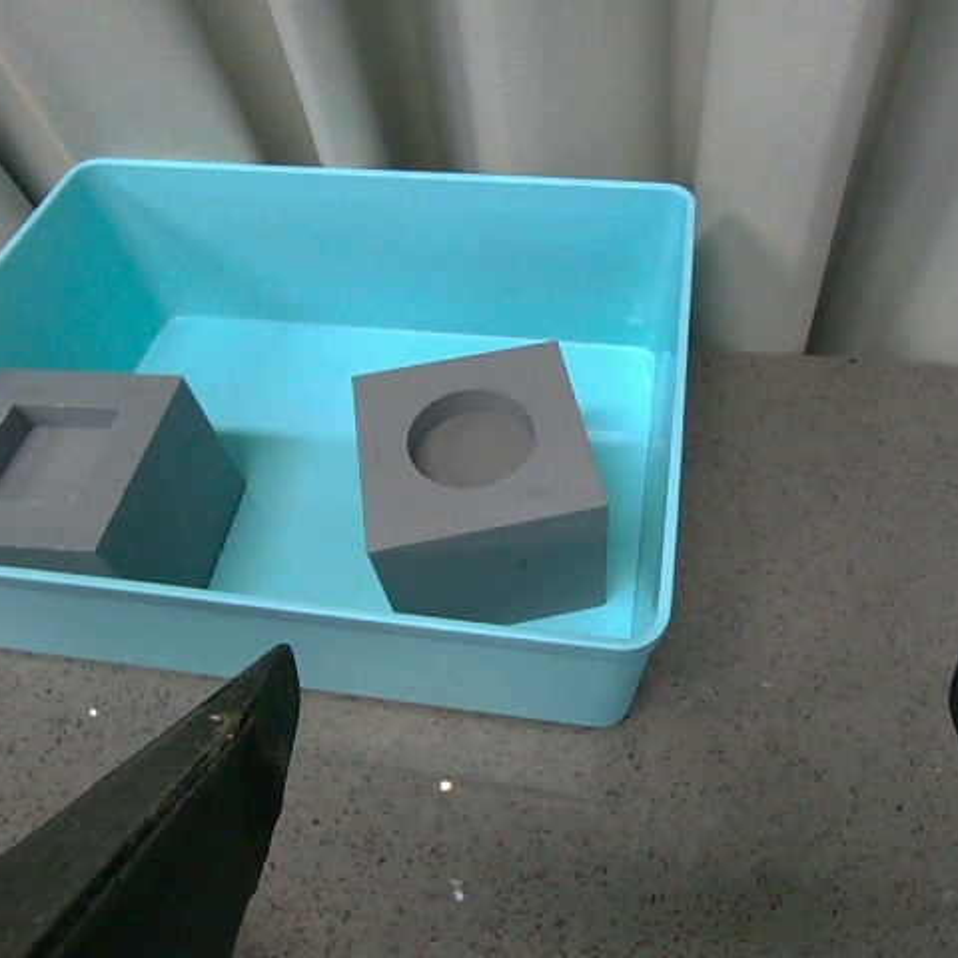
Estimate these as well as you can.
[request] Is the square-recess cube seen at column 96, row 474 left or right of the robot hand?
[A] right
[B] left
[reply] B
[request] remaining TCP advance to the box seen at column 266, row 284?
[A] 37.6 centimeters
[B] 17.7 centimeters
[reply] A
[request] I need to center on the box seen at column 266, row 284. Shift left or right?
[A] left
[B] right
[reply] A
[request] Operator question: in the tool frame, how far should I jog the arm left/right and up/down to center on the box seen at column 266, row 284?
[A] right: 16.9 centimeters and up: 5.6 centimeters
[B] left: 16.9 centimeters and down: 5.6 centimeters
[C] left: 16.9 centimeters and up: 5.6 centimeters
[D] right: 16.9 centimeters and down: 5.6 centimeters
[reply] B
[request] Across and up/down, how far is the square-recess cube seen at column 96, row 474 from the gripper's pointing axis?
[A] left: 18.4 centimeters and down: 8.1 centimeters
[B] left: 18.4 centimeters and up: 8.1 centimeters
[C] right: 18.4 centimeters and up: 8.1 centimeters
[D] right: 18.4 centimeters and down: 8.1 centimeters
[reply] A
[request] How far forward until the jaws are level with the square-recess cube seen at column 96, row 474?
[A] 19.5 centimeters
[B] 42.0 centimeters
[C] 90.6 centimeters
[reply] A
